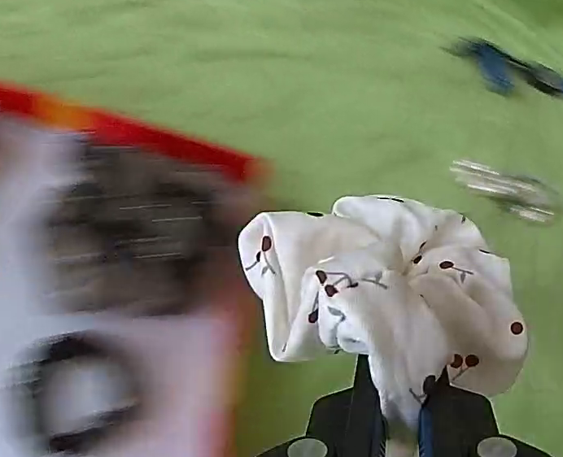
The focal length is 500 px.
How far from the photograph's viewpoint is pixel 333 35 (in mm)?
394

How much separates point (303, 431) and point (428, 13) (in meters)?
0.405

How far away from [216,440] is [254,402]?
2.8 cm

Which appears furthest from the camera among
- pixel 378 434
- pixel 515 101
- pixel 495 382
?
pixel 515 101

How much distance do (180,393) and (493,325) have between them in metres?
0.154

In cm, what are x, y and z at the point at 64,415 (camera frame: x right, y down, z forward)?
(-9.8, 7.8, 19.2)

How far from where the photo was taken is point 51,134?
0.274 m

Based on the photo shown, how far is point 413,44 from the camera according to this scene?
16.42 inches

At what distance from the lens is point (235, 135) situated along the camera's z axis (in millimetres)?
316

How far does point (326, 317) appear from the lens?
102mm

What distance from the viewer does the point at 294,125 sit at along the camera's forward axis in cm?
33.0

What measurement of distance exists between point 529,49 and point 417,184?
0.282 metres

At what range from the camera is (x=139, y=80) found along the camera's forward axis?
32.4 centimetres

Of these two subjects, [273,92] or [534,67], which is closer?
[273,92]

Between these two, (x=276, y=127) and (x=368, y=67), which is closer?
(x=276, y=127)

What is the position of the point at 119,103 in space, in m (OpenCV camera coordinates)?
(-0.109, -0.079, 0.309)

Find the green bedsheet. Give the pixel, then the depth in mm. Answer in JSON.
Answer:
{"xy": [284, 4], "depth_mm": 407}

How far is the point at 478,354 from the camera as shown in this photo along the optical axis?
0.339 ft

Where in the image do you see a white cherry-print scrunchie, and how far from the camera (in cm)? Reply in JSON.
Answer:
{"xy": [385, 285], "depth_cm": 10.0}
